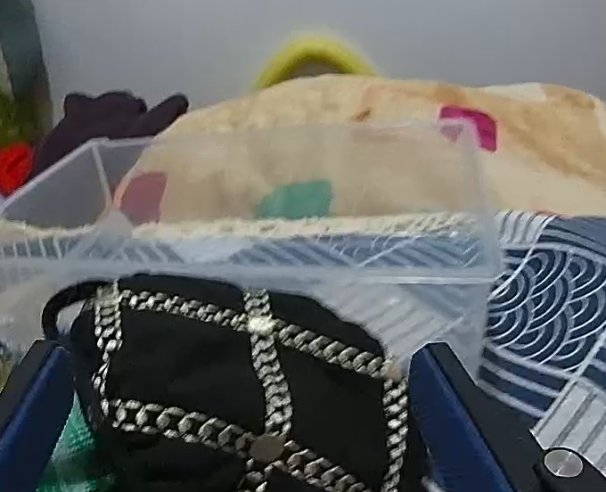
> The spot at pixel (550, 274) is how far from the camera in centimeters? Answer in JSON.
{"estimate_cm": 26.4}
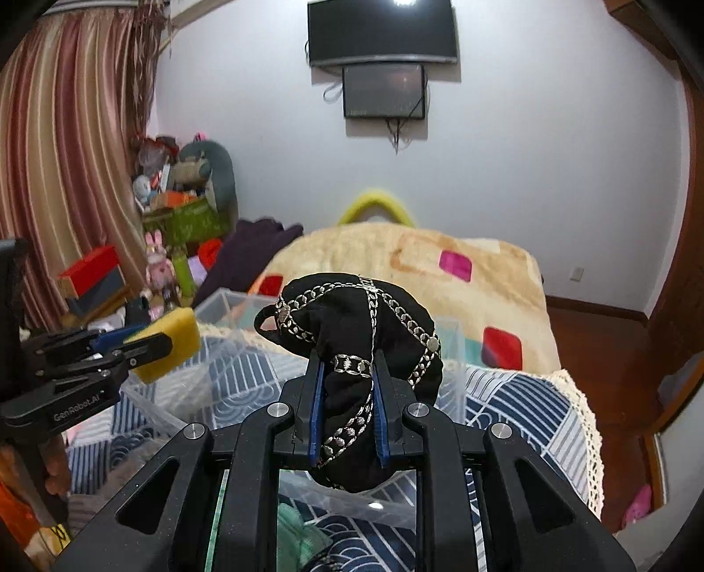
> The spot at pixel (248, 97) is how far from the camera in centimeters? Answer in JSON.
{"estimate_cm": 124.9}
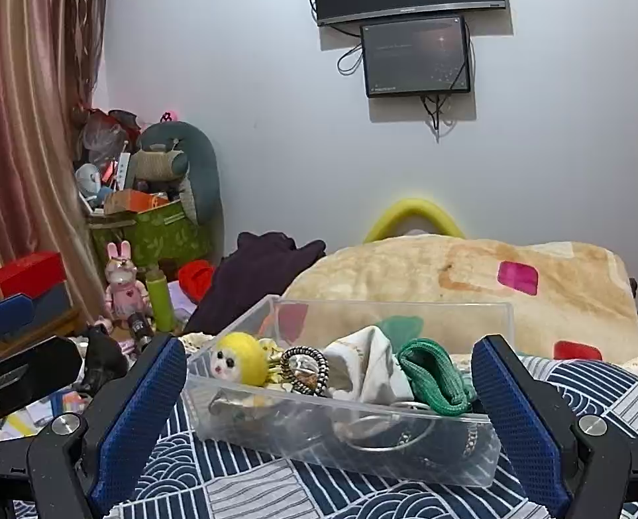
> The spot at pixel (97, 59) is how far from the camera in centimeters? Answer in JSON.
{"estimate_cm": 185.5}
